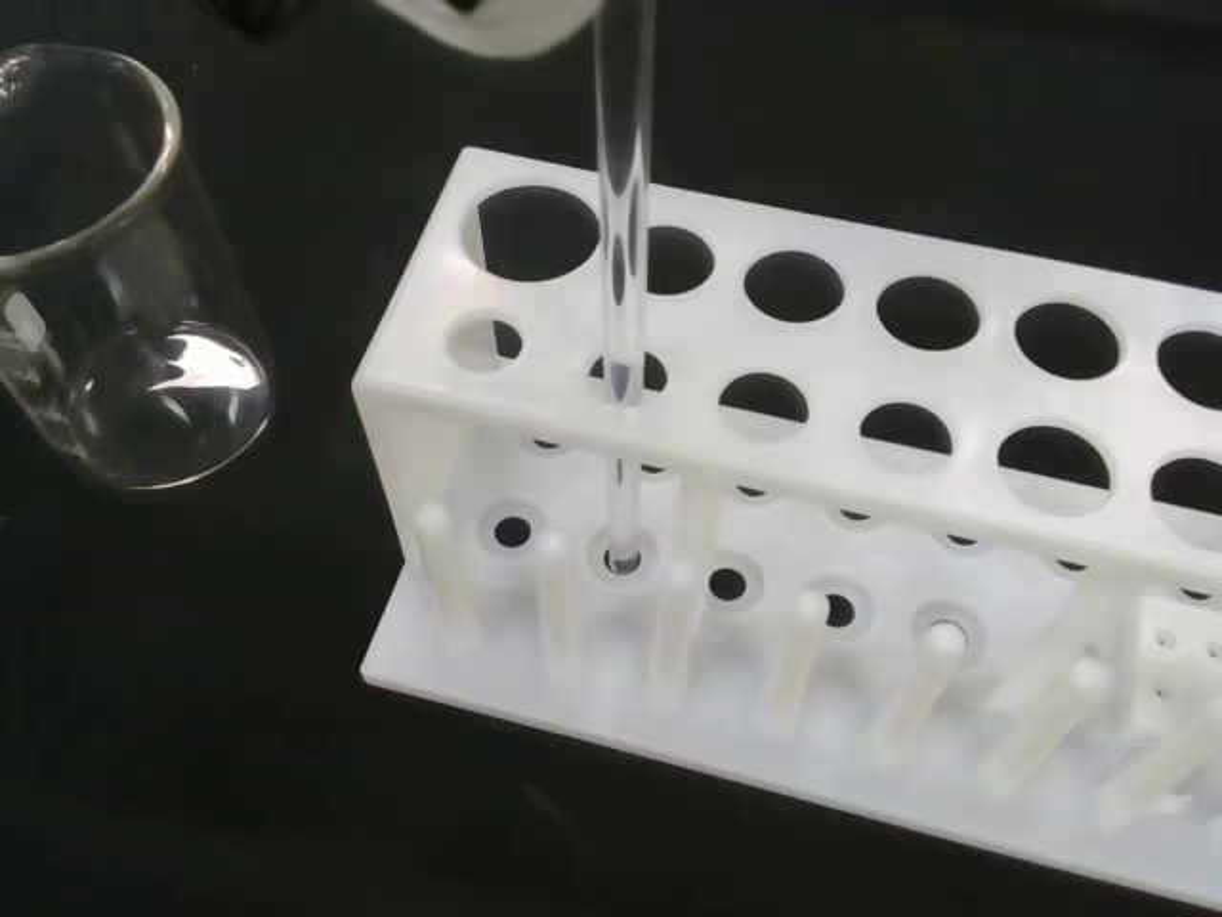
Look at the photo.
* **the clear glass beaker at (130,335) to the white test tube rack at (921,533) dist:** 0.204 m
